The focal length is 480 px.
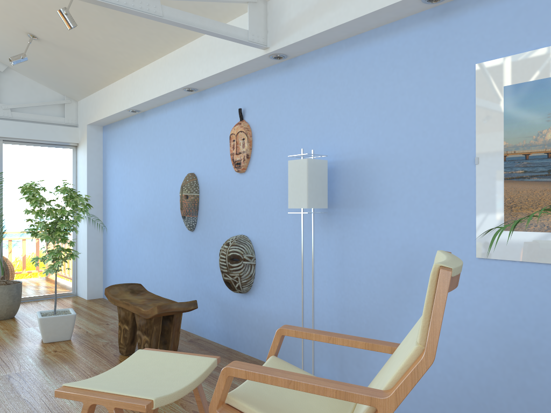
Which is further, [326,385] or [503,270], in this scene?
[503,270]

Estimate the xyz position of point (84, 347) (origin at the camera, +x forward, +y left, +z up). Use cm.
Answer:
(396, 159, -117)

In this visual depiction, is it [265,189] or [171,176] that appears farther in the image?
[171,176]

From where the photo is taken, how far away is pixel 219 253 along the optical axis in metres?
4.05

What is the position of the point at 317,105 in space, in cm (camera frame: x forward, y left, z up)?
(315, -28, 67)

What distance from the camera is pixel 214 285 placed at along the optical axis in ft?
13.5

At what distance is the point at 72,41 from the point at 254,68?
84.9 inches

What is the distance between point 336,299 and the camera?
3.02 meters

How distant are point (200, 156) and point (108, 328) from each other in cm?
189

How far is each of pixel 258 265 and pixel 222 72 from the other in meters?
1.51

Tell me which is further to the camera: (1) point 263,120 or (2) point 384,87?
(1) point 263,120

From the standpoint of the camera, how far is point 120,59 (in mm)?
4709

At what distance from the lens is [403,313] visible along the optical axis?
2633 mm

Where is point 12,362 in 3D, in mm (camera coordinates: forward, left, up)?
(3565, 1964, -1168)

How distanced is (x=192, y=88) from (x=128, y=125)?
1.66m

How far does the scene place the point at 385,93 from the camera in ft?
8.95

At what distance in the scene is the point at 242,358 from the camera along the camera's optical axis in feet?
12.0

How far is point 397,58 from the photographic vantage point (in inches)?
105

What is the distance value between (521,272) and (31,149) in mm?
5735

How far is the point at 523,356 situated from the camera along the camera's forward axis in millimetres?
2145

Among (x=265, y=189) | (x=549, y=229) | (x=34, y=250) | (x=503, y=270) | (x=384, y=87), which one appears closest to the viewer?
(x=549, y=229)

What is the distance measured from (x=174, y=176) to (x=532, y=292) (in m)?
3.39

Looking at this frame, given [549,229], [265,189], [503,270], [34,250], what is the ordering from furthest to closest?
[34,250] → [265,189] → [503,270] → [549,229]
